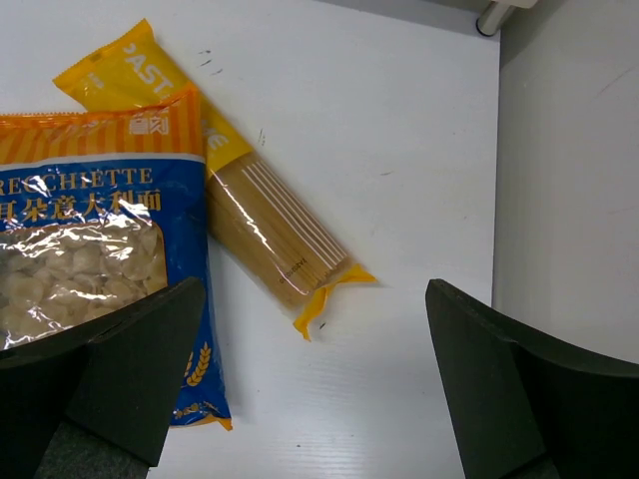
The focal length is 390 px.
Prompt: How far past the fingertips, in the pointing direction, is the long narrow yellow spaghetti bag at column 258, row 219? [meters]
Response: Ignoring sideways offset, the long narrow yellow spaghetti bag at column 258, row 219 is ahead of the fingertips along the approach axis by 0.128 m.

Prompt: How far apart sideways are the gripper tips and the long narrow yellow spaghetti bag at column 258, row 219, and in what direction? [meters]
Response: Measured left/right from the fingertips, the long narrow yellow spaghetti bag at column 258, row 219 sits 0.050 m left.

